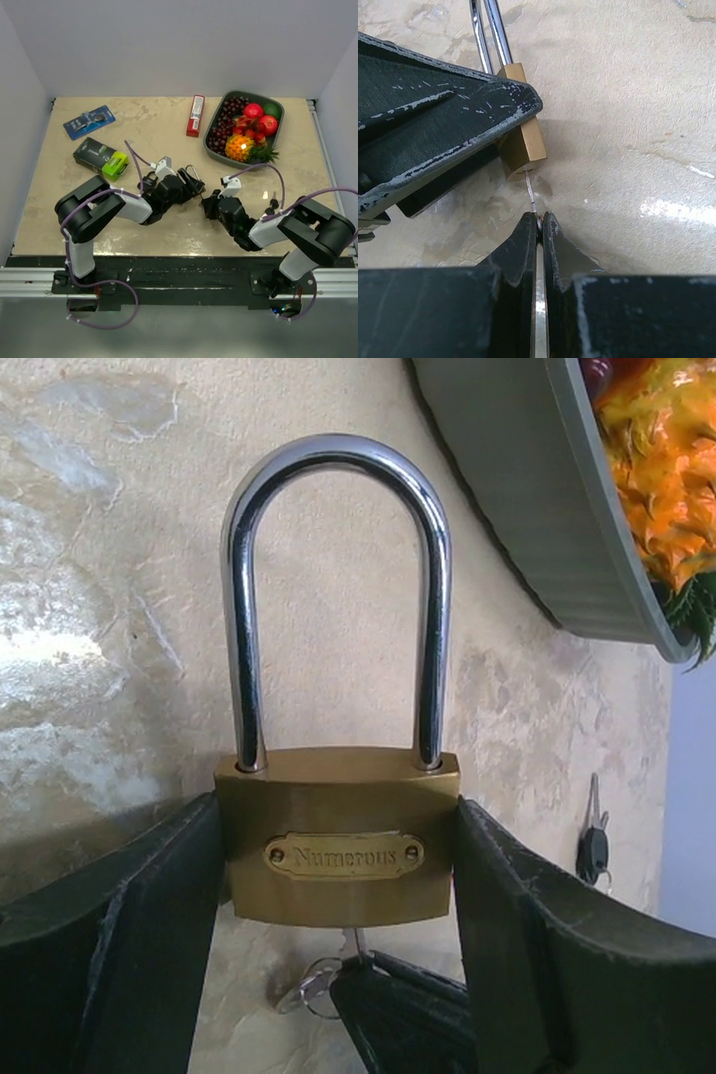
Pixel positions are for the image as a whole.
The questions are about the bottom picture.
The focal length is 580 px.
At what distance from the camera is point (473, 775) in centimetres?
25.7

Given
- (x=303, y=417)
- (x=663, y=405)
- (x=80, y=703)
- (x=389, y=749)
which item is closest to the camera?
(x=80, y=703)

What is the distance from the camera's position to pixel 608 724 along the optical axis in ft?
1.31

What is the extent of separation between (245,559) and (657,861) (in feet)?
1.75

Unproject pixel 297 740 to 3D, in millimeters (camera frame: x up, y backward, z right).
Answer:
(-7, -175, -18)

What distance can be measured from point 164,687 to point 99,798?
30 mm

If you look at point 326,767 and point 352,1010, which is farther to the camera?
point 352,1010

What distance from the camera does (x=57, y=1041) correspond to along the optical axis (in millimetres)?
69

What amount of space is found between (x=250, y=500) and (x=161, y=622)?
0.04 meters

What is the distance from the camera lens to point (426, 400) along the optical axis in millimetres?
208

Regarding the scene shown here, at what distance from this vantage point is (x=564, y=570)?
0.814 ft

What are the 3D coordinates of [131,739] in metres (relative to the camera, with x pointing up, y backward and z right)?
(-0.005, -0.134, -0.052)

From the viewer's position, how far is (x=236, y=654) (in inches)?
4.90

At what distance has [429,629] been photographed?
0.12 metres

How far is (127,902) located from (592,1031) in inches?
2.64

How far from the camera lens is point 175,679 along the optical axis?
143 millimetres

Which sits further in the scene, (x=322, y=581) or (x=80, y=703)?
(x=322, y=581)
